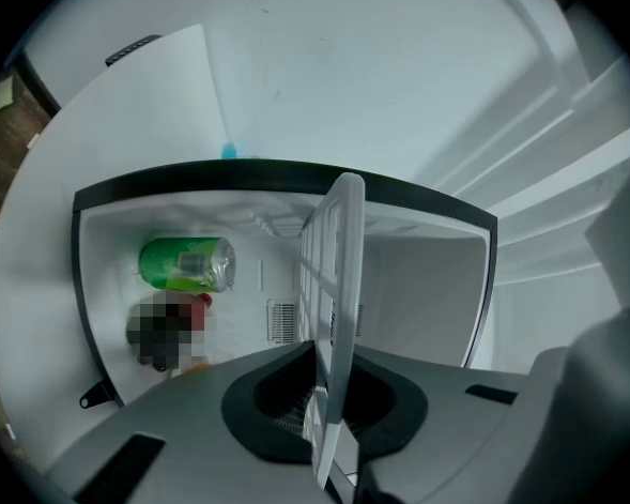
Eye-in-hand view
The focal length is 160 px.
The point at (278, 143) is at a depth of 48.5 centimetres.
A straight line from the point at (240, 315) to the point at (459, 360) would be 35.1 centimetres long.
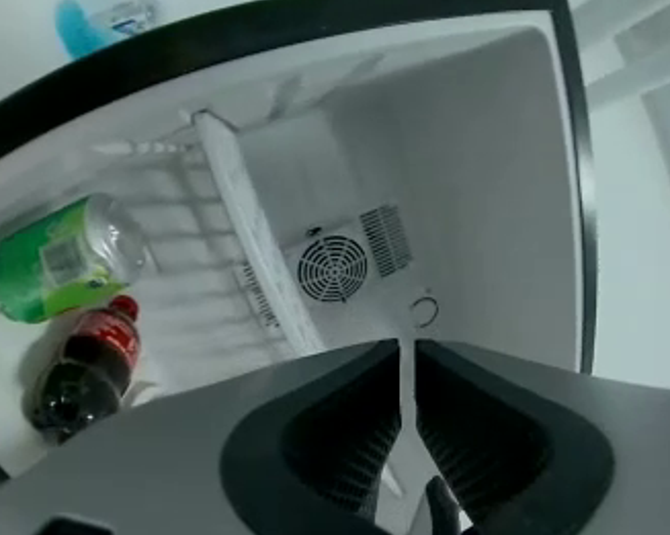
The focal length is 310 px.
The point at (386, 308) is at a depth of 41.6 centimetres.
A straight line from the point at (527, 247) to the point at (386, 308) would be 21.8 centimetres long.
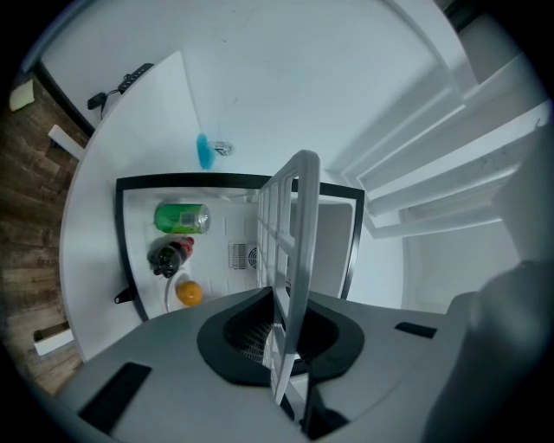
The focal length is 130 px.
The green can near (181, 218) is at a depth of 21.6 centimetres.
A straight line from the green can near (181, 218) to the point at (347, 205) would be 32.1 centimetres long.
